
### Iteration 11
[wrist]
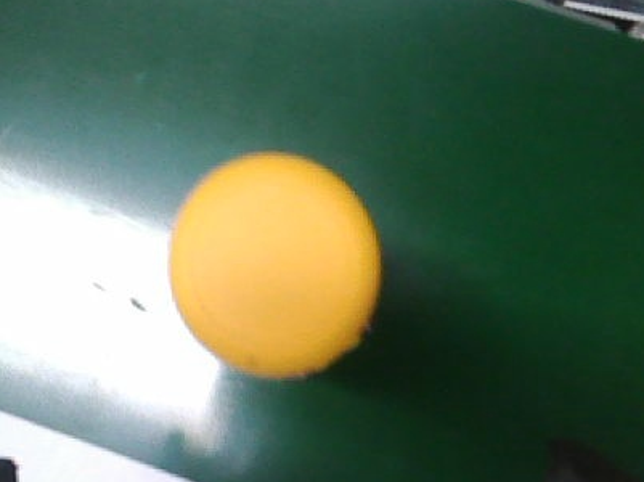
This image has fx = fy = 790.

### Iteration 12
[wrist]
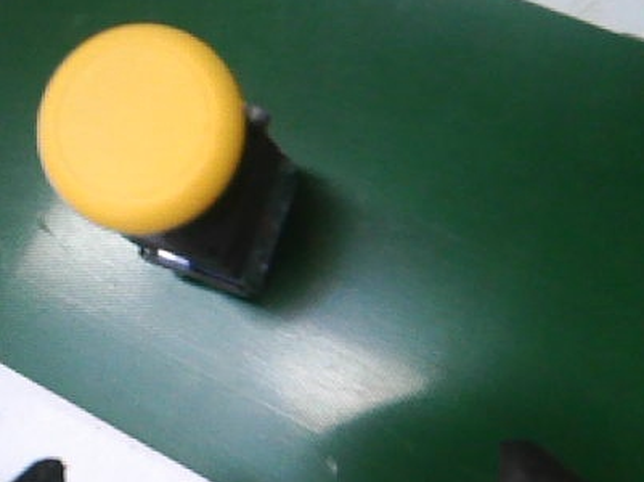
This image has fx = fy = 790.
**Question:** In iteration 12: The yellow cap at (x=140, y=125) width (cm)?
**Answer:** About 3.4 cm.

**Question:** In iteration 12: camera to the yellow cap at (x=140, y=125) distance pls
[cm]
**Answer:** About 12.6 cm.

